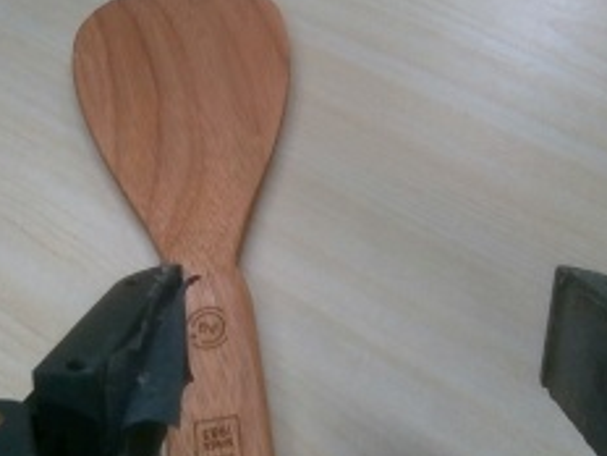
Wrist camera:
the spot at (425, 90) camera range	20.2 centimetres
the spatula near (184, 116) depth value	18.6 centimetres
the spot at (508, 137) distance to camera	19.0 centimetres
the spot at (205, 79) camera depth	19.5 centimetres
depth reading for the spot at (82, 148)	19.3 centimetres
